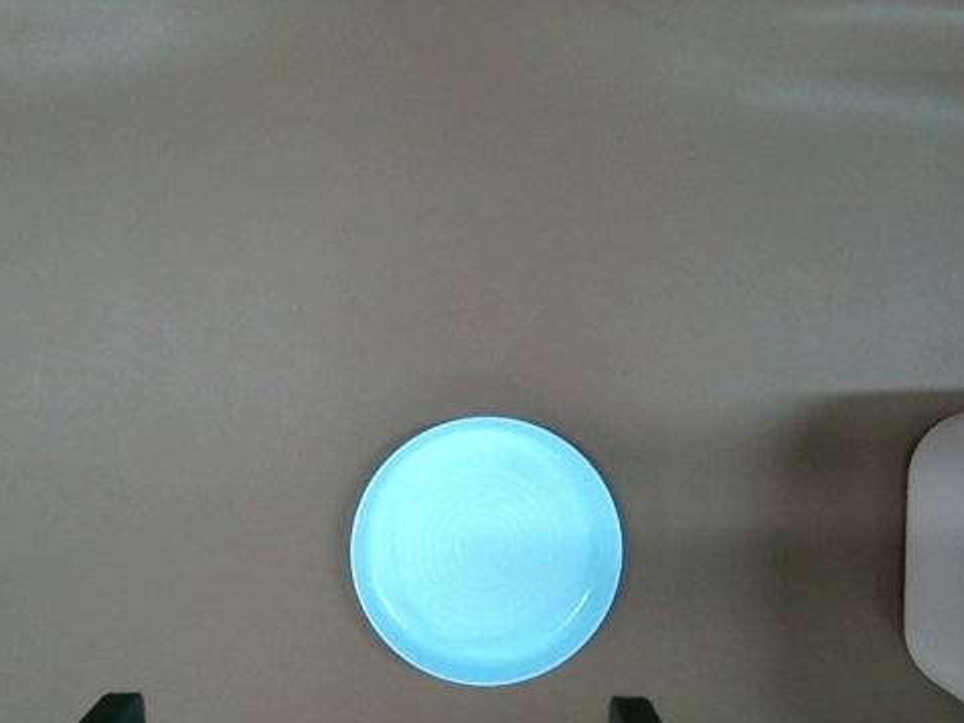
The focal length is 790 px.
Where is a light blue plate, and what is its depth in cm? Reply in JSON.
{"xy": [485, 531], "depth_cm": 55.2}
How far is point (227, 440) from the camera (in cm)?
55.4
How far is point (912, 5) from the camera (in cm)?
53.7
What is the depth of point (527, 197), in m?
0.545
